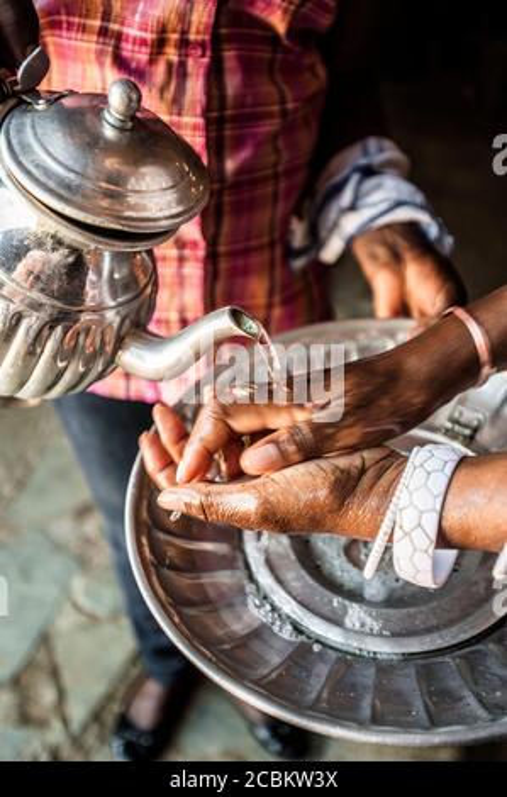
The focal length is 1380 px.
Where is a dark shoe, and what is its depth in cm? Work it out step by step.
Location: (161, 726)
Edges: (119, 760), (187, 674)
Size in pixels = √((187 − 119)² + (760 − 674)²) = 110 px
Actual size ≈ 19.8 cm
Depth = focal length × actual size ÷ size in pixels = 1380 × 19.8 ÷ 110 = 248.4 cm
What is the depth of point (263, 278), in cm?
196.1
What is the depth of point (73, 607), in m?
2.738
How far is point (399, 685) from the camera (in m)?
1.577
